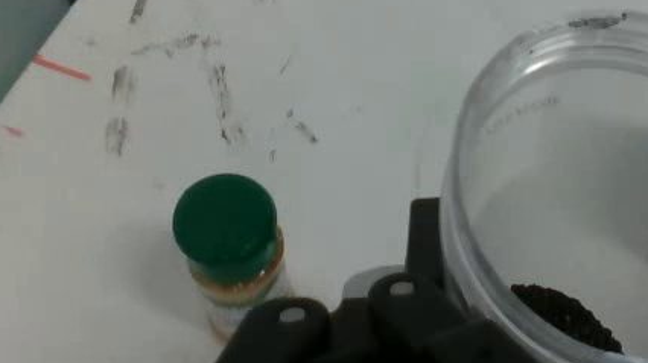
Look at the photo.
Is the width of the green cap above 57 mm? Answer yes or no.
no
